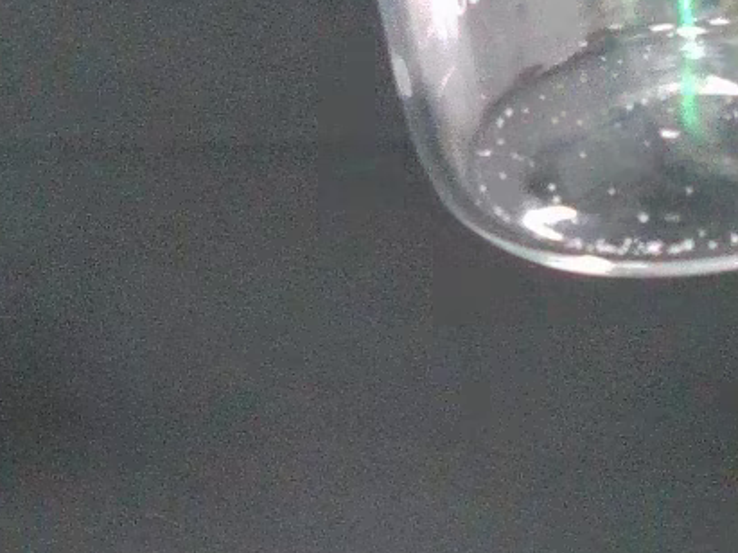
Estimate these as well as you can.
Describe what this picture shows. A clear, rounded transparent container with small bubbles or droplets near its bottom and a green streak inside is seen at the upper right against a plain dark grey background.
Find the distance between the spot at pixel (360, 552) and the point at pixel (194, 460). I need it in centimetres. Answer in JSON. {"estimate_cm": 7.3}
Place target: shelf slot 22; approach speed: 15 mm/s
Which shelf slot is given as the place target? The place target is shelf slot 22.
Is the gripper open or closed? Can't tell, no gripper is visible
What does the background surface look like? A plain dark grey surface
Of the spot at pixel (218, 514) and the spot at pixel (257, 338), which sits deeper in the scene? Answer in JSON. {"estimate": "spot at pixel (257, 338)"}
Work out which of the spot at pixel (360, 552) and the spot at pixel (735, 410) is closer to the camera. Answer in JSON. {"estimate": "spot at pixel (360, 552)"}
